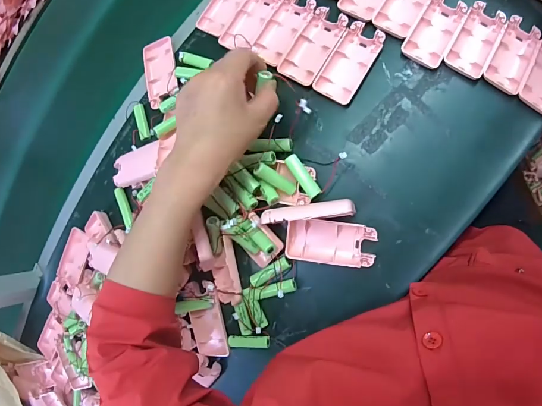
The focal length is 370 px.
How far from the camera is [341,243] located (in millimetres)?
378

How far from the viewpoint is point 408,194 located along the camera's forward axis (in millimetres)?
366

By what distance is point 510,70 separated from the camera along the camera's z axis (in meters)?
0.322

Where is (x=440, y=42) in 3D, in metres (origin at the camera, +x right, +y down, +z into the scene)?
(0.180, -0.178, 0.344)

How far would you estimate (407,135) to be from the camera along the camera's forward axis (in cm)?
36.5

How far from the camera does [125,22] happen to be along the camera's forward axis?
51.9 cm

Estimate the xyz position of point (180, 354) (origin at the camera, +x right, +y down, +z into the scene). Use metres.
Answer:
(-0.082, 0.130, 0.294)

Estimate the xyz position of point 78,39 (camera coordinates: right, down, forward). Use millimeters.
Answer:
(-361, -291, 558)

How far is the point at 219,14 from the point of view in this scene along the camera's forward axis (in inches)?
16.78

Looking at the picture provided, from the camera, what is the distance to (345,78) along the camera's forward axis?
377 millimetres

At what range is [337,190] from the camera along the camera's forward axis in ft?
1.264

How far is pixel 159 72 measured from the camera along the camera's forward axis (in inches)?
17.81
